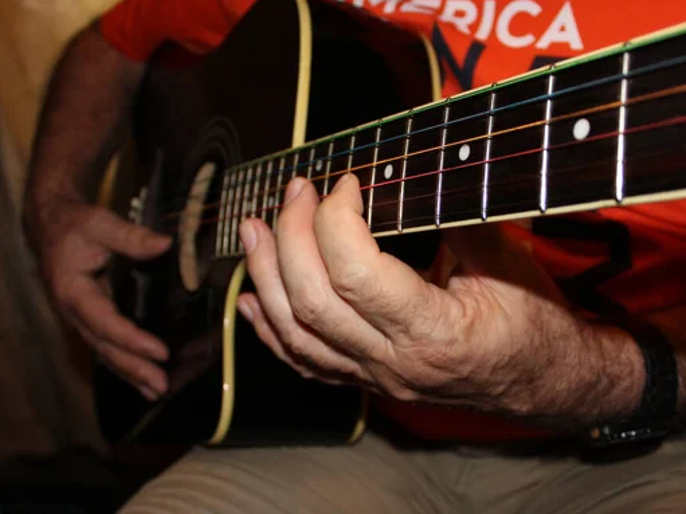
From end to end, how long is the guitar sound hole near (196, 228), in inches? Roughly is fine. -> About 4 in.
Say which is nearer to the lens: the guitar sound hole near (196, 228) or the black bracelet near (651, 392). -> The nearer one is the black bracelet.
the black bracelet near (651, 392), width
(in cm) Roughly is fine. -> Maybe 2 cm.
